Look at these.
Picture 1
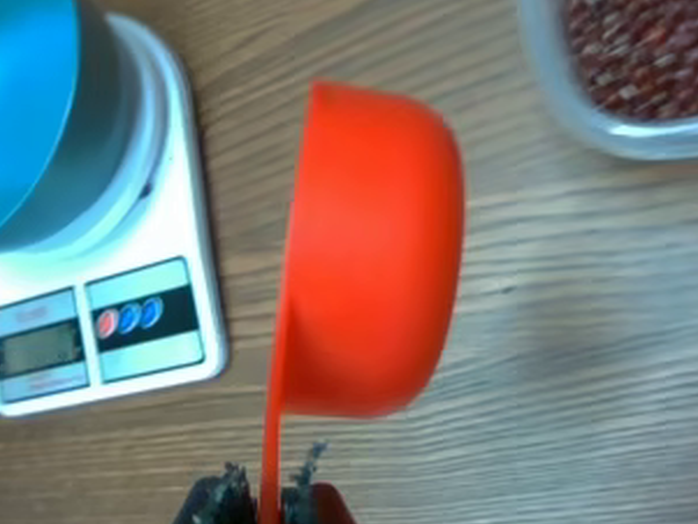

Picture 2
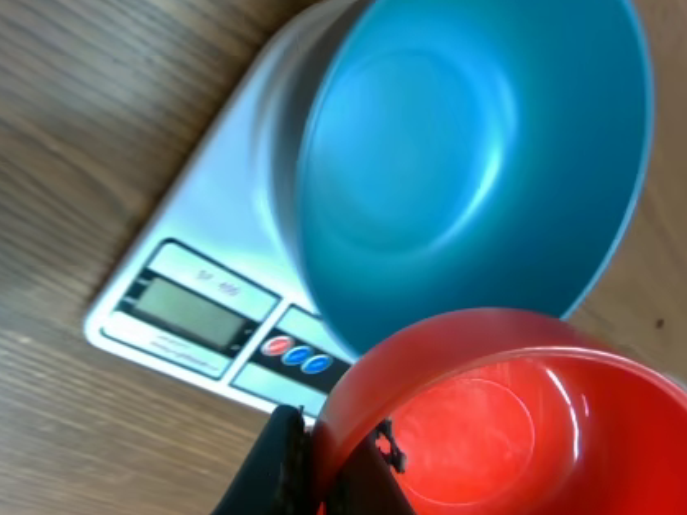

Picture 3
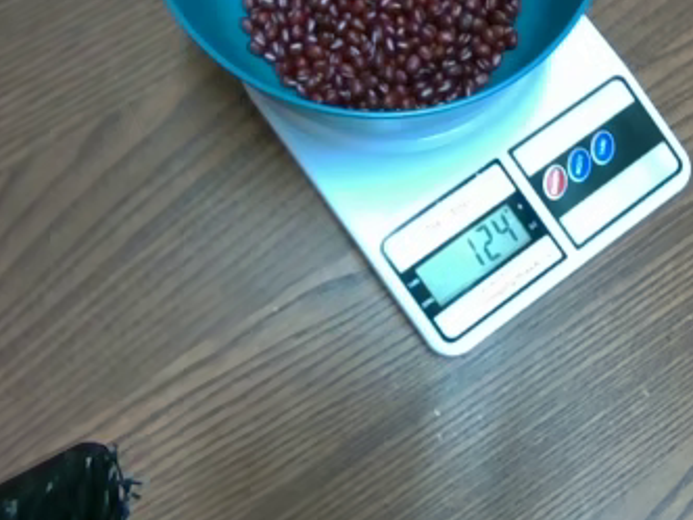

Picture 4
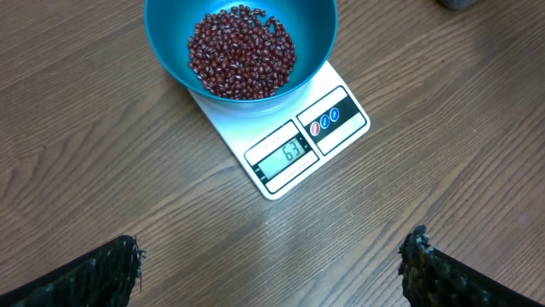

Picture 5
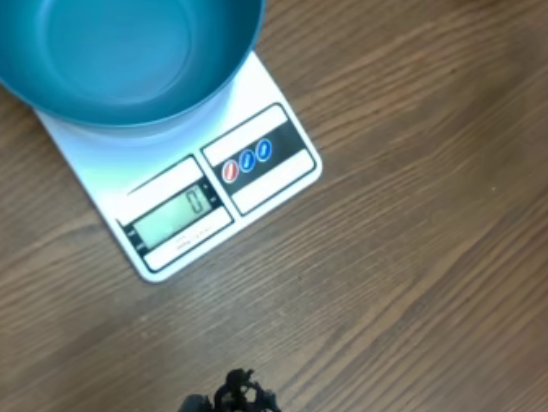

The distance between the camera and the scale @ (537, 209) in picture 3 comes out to 11.8 in.
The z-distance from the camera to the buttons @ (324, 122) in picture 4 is 12.4 in.
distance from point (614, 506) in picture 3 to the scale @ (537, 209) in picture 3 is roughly 5.5 in
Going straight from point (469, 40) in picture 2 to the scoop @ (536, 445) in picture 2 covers 7.1 in.
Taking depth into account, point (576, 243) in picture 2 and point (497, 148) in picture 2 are 2.4 in apart.
